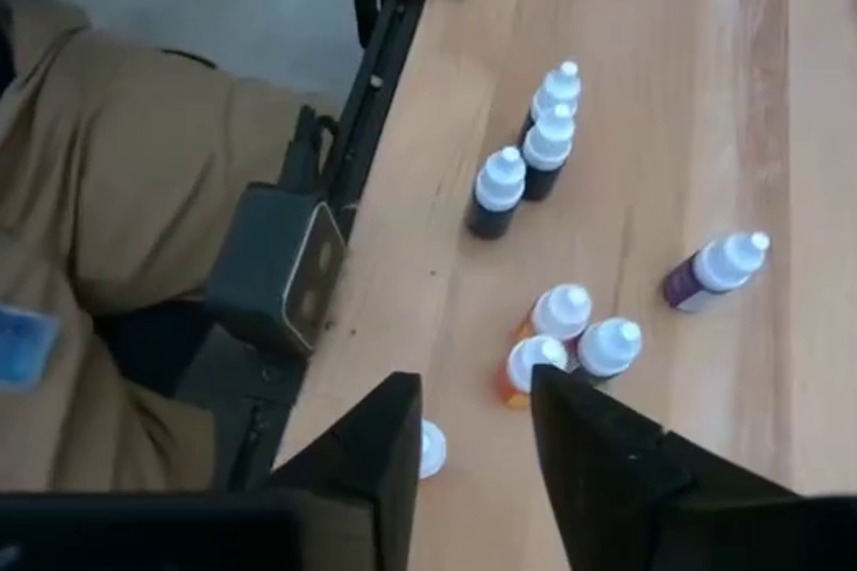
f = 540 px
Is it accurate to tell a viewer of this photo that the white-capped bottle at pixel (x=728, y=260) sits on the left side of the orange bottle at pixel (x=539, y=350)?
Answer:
no
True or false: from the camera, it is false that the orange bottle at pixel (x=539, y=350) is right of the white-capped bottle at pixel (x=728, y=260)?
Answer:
true
